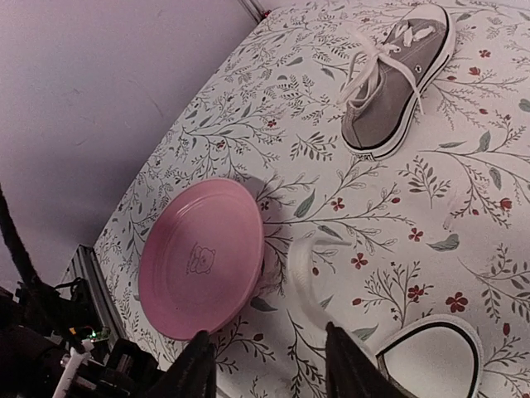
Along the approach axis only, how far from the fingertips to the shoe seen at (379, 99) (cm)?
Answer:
18.2 centimetres
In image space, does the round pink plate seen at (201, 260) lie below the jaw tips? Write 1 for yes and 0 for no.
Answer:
0
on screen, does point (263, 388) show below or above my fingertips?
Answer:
Below
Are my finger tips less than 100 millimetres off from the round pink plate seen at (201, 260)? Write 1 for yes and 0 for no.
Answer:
0
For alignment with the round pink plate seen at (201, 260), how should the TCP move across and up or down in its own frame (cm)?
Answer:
Left: 7.8 centimetres; down: 12.0 centimetres
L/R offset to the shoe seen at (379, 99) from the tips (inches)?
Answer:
Right: 4.0 inches
